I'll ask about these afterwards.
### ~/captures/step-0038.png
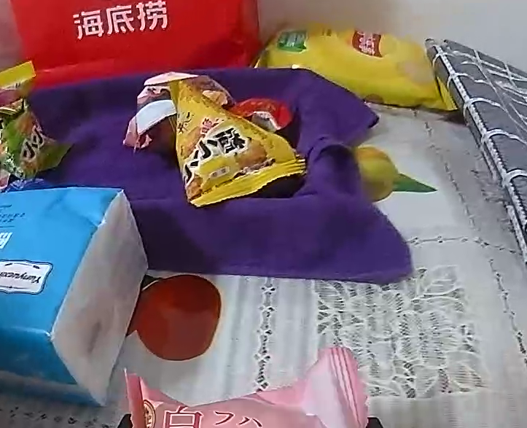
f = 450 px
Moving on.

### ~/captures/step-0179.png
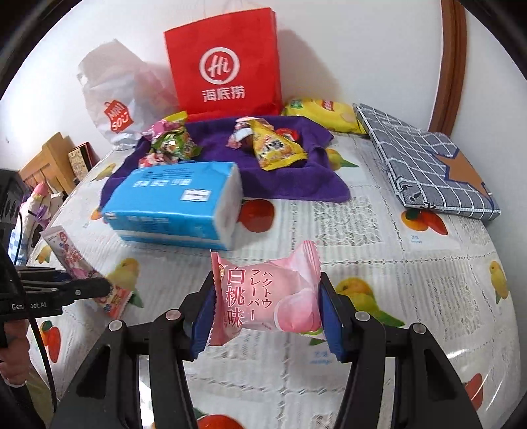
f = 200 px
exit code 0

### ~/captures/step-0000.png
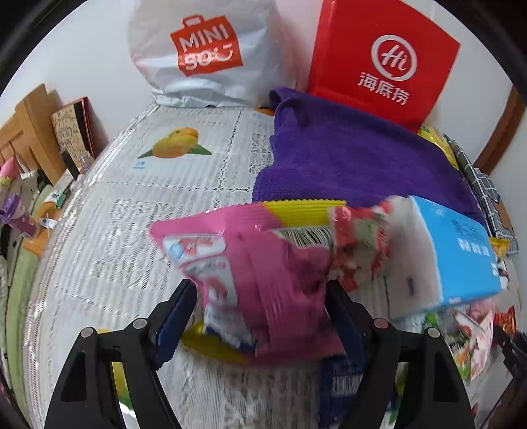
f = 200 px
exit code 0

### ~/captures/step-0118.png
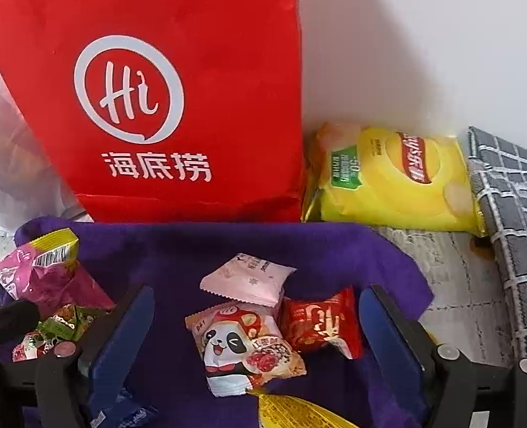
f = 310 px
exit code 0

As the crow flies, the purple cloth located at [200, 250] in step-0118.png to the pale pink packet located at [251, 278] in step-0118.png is 7.6 cm.
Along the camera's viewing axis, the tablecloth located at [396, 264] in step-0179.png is 17.4 cm out.
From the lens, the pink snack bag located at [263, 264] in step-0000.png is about 8.4 cm away.
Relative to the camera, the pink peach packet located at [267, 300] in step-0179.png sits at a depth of 9.0 cm.
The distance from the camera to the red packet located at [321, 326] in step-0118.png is 19.7 cm.
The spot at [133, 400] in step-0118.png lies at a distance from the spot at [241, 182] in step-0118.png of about 18.2 cm.
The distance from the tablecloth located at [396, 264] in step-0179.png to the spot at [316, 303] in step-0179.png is 14.1 cm.
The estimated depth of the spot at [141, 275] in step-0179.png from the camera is 18.8 cm.
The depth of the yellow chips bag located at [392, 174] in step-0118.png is 26.2 cm.
